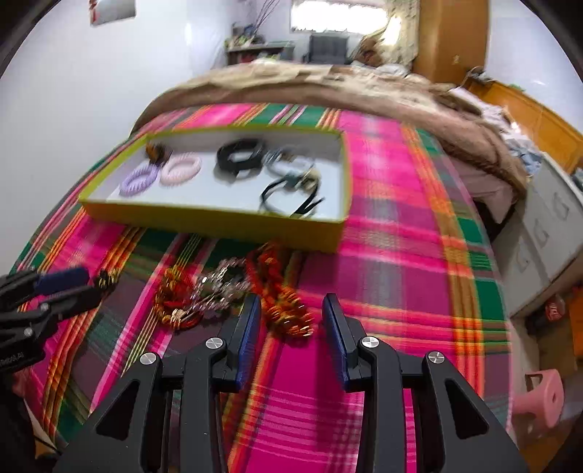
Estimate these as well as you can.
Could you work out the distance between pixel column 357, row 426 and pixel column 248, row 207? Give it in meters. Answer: approximately 0.178m
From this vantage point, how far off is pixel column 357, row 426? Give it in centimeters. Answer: approximately 8.5cm
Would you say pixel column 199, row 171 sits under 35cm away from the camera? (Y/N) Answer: Y
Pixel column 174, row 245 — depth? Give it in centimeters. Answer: approximately 16.4cm
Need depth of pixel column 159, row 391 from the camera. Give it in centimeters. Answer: approximately 5.4cm
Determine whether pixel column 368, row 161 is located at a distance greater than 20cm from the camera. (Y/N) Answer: Y
